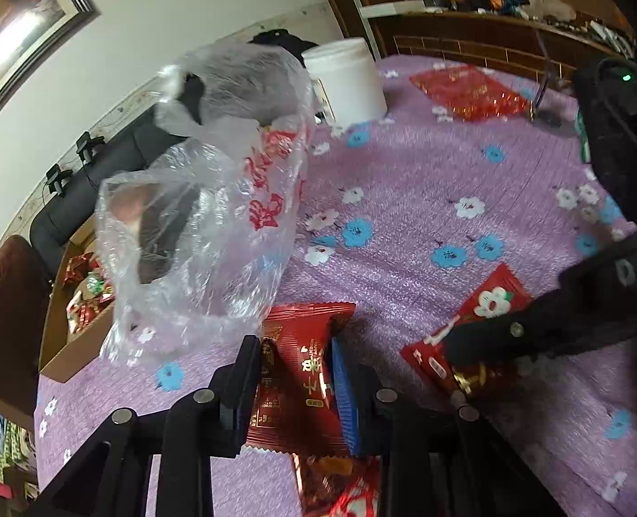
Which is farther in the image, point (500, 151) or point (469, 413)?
point (500, 151)

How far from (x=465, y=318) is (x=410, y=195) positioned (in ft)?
0.392

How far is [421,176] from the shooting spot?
221mm

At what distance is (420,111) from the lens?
29.5cm

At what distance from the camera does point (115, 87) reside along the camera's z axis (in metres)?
0.932

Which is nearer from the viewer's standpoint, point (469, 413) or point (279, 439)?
point (469, 413)

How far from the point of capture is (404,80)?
37.2 cm

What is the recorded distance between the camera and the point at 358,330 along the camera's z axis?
0.154 metres

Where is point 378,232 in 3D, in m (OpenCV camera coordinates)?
(0.043, -0.019, 0.199)

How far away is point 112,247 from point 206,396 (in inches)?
5.72

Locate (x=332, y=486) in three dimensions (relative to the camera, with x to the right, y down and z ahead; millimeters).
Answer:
(9, 103, 96)

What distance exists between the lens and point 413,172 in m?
0.226

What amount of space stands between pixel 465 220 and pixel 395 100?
0.800ft

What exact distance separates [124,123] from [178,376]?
147.9 cm

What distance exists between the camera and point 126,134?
3.242 feet

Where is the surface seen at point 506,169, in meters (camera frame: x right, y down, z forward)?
(0.169, -0.080, 0.199)

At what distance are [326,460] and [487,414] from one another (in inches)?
3.21

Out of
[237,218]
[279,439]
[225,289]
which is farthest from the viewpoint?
[237,218]

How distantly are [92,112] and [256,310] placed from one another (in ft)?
5.079

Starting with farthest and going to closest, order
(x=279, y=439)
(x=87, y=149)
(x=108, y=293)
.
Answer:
1. (x=87, y=149)
2. (x=108, y=293)
3. (x=279, y=439)

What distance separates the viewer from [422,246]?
0.590 feet

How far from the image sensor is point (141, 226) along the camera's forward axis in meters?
0.163

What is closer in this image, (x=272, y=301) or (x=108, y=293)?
(x=272, y=301)
